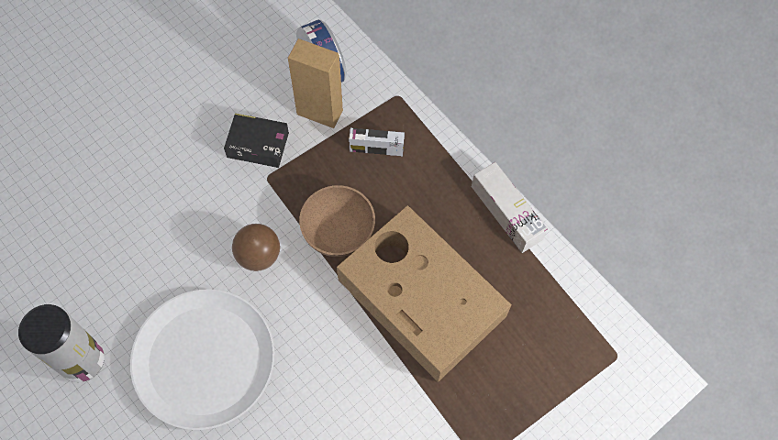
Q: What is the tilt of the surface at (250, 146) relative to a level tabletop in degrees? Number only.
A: 0
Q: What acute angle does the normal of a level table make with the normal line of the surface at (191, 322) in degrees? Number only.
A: 0
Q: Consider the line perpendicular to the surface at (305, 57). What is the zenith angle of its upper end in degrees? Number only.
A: 1
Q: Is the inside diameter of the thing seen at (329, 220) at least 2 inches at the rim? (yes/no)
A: yes
